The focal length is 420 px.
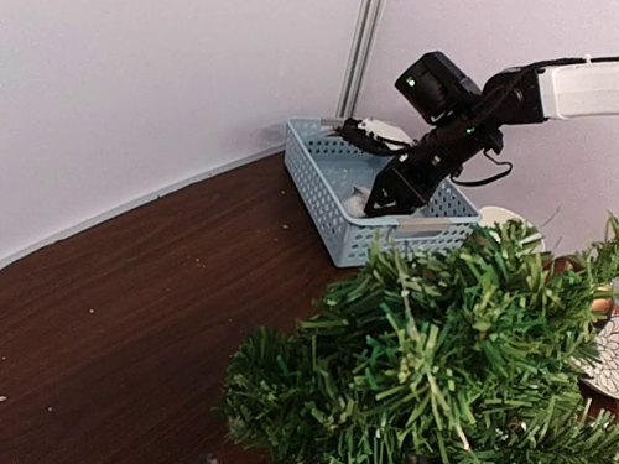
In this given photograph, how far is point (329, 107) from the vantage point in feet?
2.80

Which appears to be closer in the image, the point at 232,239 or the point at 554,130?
the point at 232,239

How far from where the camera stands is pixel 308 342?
0.17 meters

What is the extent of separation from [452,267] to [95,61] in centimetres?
47.2

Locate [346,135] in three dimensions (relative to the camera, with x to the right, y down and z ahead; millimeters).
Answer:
(47, -124, 522)

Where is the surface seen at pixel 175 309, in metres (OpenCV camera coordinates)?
(-0.146, 0.083, 0.430)

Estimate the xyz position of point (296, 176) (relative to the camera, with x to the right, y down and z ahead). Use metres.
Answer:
(-0.020, -0.086, 0.639)

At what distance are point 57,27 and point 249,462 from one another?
1.598ft

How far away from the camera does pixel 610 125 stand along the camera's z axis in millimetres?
554

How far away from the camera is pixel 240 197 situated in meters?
0.61

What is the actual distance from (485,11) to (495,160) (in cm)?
27.6

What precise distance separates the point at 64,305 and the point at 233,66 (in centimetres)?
41.8

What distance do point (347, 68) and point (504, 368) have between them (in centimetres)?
80.2

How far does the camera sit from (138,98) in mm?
505

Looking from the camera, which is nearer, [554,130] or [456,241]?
[456,241]

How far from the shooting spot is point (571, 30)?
540mm

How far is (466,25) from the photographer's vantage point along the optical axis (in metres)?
0.66

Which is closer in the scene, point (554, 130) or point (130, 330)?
point (130, 330)

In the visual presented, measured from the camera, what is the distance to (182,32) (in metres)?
0.50

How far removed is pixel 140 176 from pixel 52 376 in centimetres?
32.8

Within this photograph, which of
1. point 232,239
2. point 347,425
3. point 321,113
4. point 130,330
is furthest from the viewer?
point 321,113

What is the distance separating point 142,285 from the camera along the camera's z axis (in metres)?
0.45

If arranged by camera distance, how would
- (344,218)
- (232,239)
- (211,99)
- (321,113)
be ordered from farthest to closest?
(321,113), (211,99), (232,239), (344,218)
